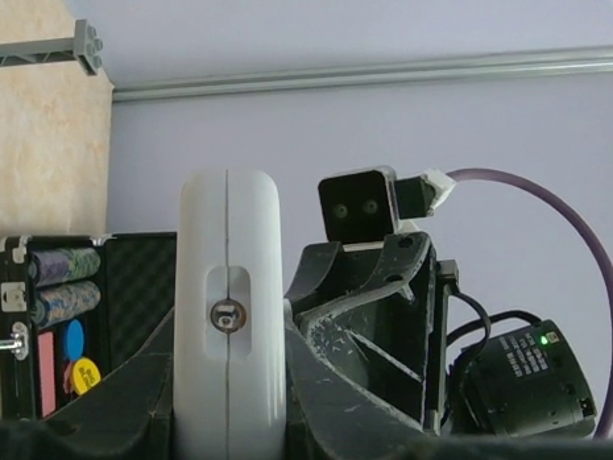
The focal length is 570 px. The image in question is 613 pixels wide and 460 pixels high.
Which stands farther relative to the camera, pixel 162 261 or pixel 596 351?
pixel 596 351

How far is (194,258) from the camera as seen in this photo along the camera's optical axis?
0.303 feet

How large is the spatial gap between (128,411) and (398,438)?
0.04m

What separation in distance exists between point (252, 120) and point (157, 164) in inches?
7.30

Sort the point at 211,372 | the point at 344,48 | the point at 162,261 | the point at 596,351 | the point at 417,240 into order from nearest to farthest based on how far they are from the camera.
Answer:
the point at 211,372 < the point at 417,240 < the point at 162,261 < the point at 596,351 < the point at 344,48

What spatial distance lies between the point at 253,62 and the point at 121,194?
0.32m

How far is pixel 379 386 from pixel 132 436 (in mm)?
184

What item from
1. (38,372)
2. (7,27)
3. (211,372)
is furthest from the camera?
(7,27)

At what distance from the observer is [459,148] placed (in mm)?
1003

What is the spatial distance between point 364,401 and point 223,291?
2.9cm

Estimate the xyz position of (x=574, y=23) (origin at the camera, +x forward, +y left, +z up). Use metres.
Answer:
(0.957, -0.412, 0.322)

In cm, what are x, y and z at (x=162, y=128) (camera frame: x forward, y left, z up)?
(101.2, 26.1, 18.3)

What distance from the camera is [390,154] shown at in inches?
39.29

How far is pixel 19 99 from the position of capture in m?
0.61

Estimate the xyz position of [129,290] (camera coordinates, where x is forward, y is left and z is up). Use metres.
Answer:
(0.760, 0.244, -0.084)

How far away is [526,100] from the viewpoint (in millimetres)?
1028

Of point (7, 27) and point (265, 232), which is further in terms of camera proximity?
point (7, 27)

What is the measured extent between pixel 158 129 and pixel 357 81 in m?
0.36

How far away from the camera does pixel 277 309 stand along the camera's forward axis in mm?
93

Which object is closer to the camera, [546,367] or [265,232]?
[265,232]

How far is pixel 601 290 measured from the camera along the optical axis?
0.93 m

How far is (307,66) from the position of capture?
101.3cm

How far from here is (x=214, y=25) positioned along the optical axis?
0.88m
